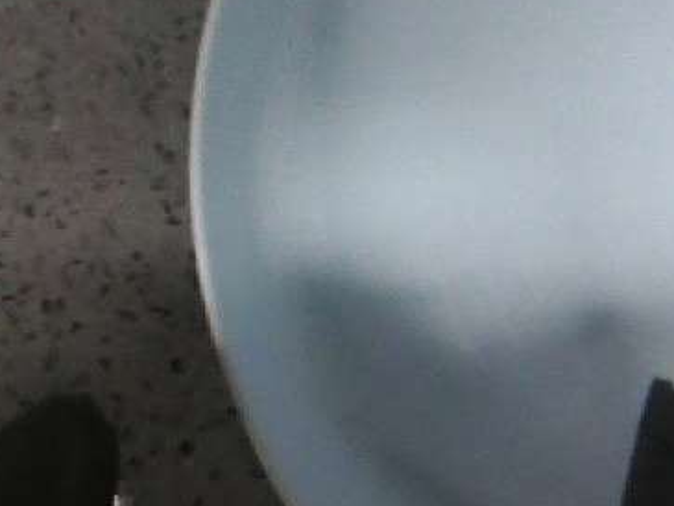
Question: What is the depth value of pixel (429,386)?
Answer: 145 millimetres.

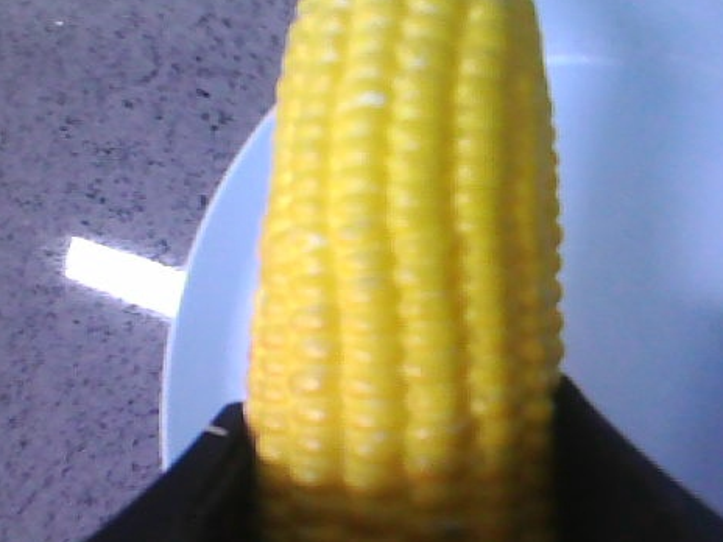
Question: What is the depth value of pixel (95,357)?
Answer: 262 millimetres.

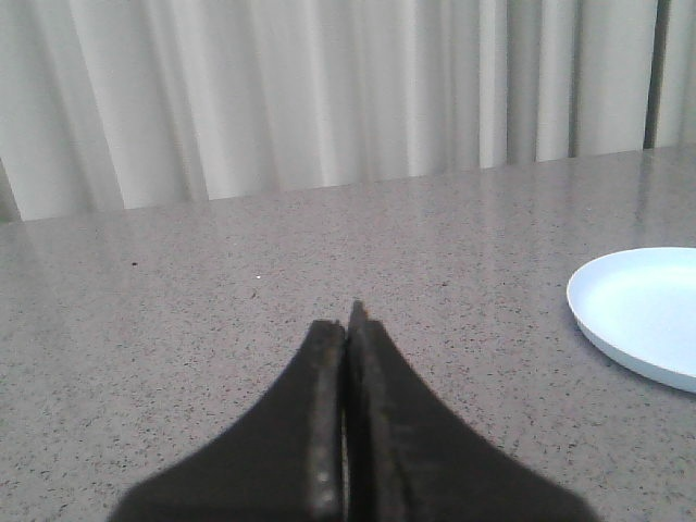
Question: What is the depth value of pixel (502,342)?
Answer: 404 millimetres.

